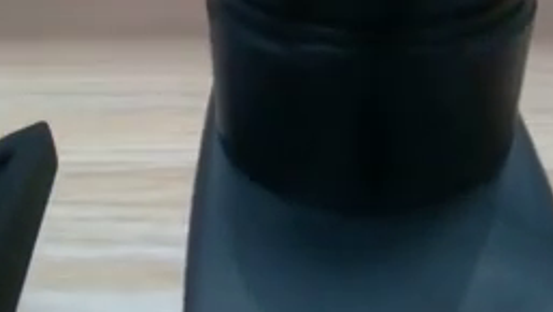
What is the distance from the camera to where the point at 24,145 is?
112 mm

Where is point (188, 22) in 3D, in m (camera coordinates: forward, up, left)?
(0.337, 0.063, 0.042)

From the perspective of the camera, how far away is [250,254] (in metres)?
0.07

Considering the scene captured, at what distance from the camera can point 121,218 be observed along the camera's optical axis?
22.9 centimetres

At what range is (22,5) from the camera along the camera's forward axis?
0.36 metres

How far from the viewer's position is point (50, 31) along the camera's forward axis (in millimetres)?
339

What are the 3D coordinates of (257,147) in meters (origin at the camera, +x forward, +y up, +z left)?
(0.070, 0.001, 0.002)

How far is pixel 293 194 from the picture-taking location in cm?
7.0

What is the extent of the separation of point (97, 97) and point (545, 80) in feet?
0.59

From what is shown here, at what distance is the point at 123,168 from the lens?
0.25 m

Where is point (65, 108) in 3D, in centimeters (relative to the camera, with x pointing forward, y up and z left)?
(28.4, 1.9, 8.5)

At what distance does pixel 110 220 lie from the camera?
0.752 feet

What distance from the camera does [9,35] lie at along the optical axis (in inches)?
13.29
